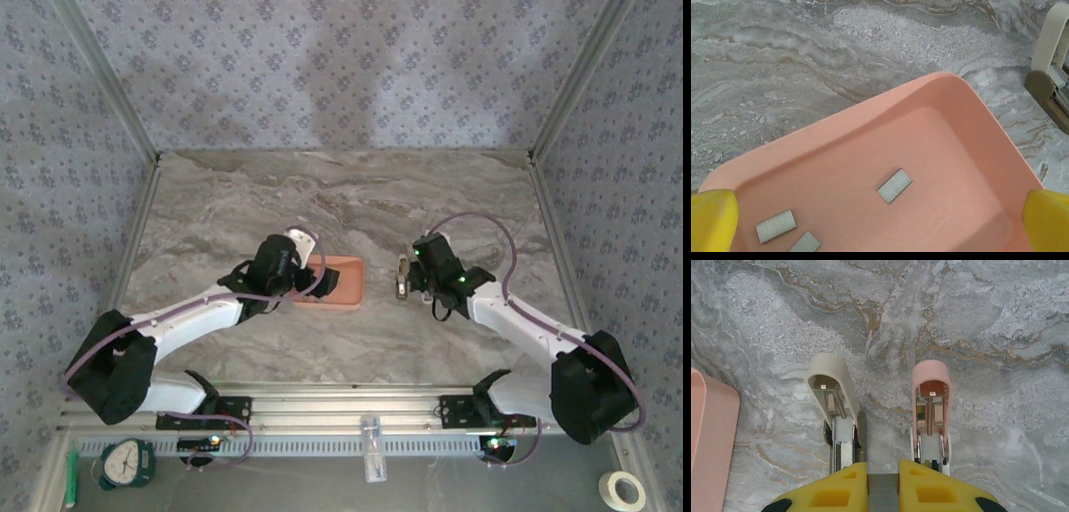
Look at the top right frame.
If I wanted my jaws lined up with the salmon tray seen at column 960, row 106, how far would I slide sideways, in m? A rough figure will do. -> 0.06 metres right.
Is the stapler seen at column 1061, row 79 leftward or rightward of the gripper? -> Right.
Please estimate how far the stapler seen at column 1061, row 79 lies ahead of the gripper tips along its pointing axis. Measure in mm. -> 157 millimetres.
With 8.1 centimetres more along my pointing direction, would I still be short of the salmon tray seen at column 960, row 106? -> Yep.
